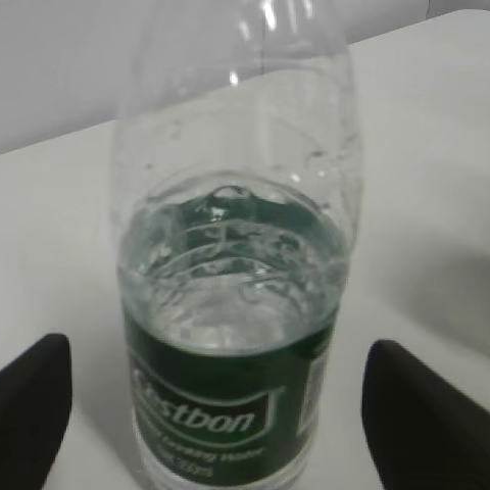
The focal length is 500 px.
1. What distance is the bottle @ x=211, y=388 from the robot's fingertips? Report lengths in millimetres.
Roughly 10 mm.
